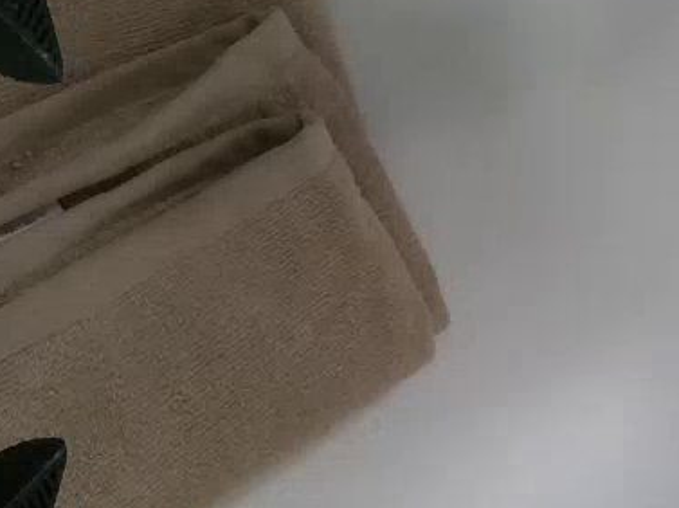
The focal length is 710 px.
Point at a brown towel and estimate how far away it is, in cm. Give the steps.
Pixel: (213, 290)
Endpoints: (71, 160), (263, 469)
Apparent size = √((263 − 71)² + (469 − 160)²) = 364 px
Real size ≈ 13.3 cm
Depth = focal length × real size / apparent size = 710 × 13.3 / 364 = 25.9 cm
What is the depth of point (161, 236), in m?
0.251
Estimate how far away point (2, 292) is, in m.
0.234
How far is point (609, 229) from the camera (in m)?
0.396
